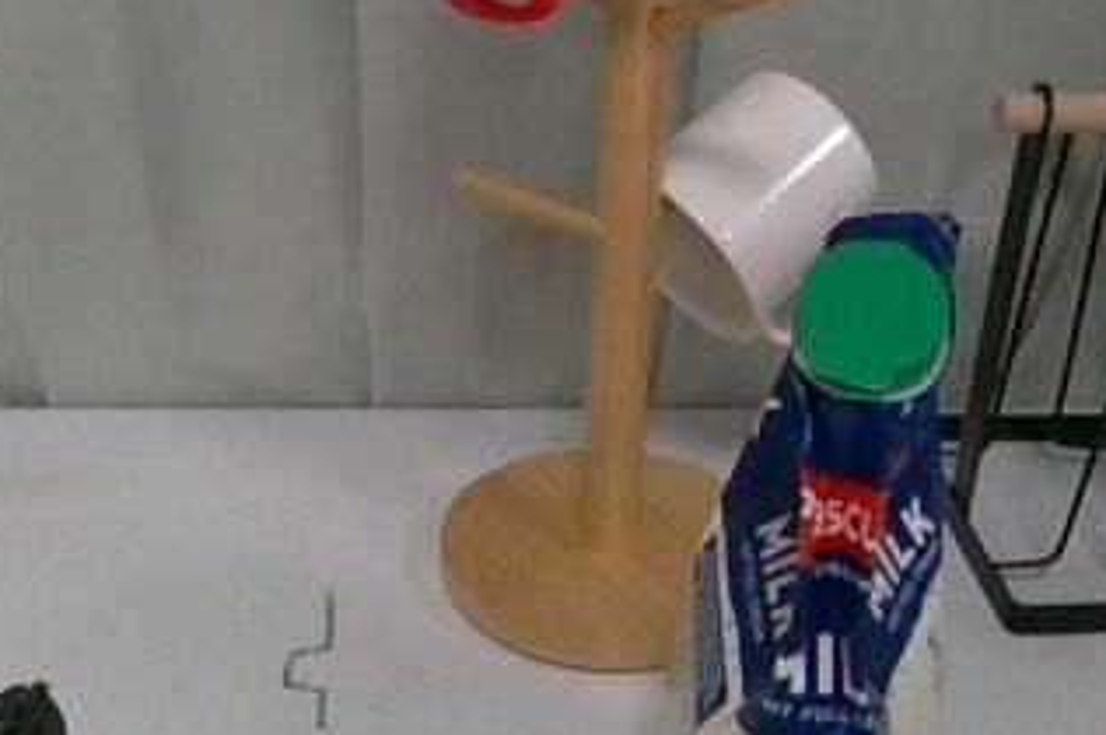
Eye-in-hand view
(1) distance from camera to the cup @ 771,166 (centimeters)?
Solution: approximately 45.6 centimeters
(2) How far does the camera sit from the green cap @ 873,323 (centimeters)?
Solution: approximately 27.5 centimeters
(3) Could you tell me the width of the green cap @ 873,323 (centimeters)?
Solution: approximately 3.0 centimeters
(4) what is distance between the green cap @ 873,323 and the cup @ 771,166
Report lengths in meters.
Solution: approximately 0.192 meters
